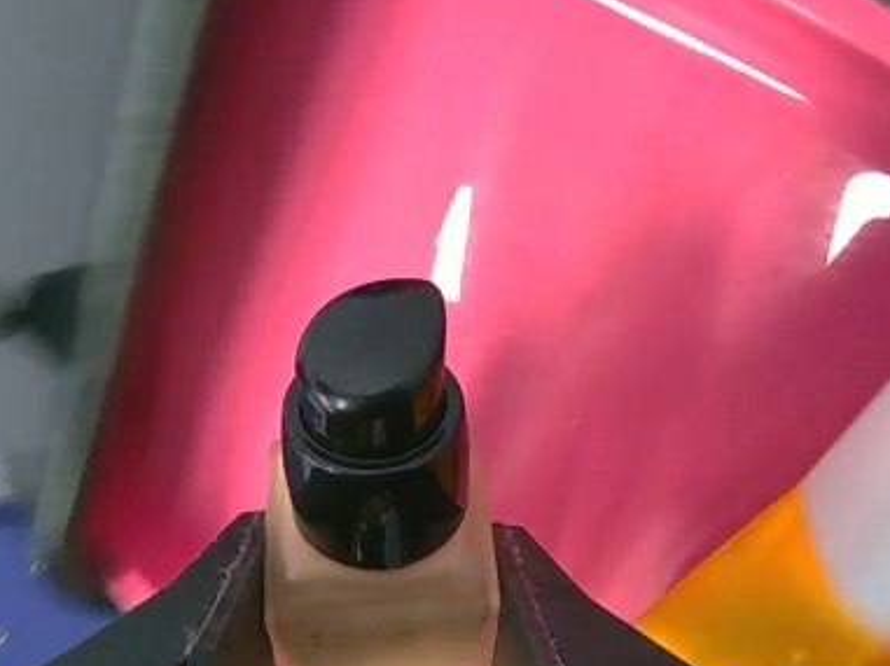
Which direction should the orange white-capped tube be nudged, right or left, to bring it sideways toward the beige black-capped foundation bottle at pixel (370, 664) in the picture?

left

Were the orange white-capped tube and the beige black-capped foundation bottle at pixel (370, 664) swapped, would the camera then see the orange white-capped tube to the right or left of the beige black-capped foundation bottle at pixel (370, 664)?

left

